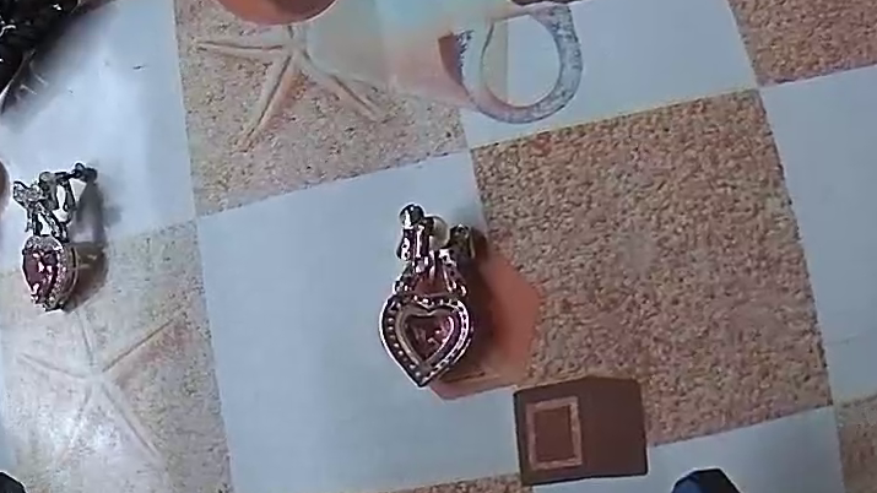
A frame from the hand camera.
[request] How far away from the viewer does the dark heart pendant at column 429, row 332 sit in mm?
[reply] 149 mm
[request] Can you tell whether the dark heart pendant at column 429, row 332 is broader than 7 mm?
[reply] yes
